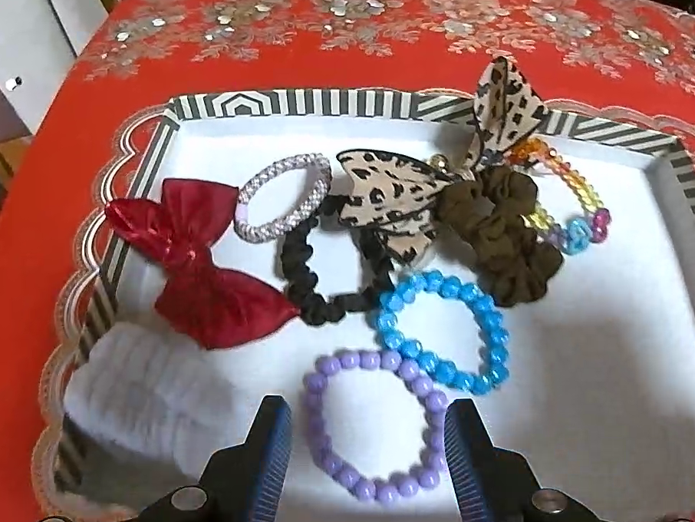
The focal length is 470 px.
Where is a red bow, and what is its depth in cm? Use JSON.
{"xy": [199, 267], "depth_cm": 20.7}
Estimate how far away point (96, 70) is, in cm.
32.8
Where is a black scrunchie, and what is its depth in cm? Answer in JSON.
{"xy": [330, 271], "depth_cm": 23.4}
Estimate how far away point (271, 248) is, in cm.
24.0
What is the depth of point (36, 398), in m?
0.199
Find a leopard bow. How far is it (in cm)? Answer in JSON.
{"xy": [395, 194], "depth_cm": 21.9}
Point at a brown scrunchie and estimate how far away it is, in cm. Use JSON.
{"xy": [502, 236], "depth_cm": 21.4}
